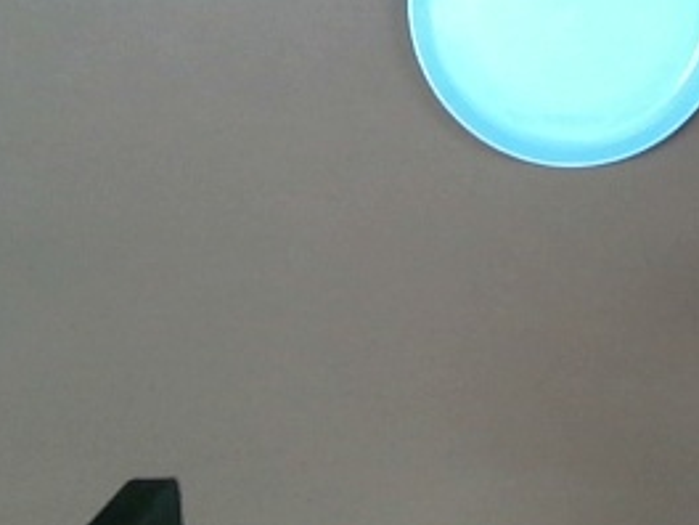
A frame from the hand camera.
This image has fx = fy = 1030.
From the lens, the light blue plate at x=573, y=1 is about 56.5 centimetres away.
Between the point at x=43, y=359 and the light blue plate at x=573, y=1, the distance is 40.2 centimetres.
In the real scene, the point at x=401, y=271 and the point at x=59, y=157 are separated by 22.1 centimetres, point to point.
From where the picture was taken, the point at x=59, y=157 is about 67.0 centimetres away.
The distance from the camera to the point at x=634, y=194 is 58.8 centimetres.
